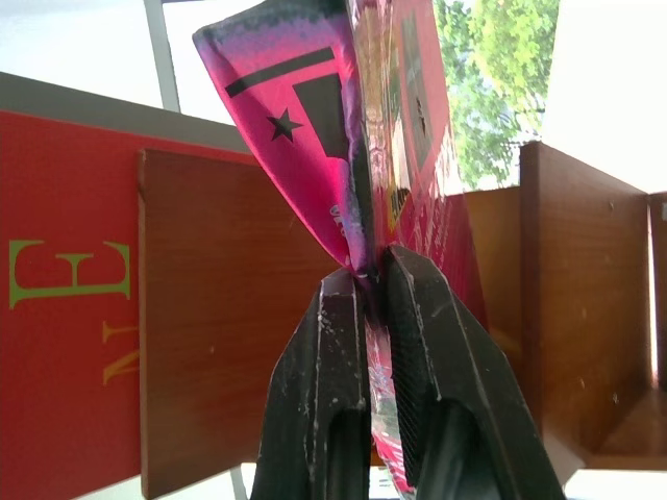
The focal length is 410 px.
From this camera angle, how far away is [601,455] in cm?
24.8

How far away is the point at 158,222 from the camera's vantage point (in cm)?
21.2

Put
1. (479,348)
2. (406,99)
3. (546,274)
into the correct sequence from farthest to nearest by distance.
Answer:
1. (546,274)
2. (406,99)
3. (479,348)

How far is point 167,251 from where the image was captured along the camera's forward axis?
0.215 metres

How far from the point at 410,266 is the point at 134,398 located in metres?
0.188

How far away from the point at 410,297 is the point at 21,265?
0.613ft

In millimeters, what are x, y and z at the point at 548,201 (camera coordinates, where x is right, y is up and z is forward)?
(105, 26, 201)

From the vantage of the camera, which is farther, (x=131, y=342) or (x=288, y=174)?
(x=131, y=342)

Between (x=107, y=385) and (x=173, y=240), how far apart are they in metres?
0.079

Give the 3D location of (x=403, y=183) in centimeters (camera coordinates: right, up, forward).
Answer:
(1.9, 2.0, 11.5)

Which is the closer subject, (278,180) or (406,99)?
(278,180)

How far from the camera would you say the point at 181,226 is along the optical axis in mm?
219

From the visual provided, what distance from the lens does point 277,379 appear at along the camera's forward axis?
0.218 feet

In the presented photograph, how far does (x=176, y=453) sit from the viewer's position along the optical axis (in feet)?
0.707

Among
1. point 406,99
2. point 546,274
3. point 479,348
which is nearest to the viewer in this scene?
point 479,348

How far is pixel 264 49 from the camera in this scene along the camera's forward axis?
7.3 centimetres

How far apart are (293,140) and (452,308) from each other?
0.141ft

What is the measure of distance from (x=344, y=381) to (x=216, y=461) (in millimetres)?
203

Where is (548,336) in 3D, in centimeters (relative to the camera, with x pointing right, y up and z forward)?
(10.5, -4.1, 20.1)

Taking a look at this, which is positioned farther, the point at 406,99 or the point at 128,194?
the point at 128,194

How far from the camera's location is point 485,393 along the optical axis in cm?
6.1

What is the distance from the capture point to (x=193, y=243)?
0.223m

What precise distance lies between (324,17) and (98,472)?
22.6cm
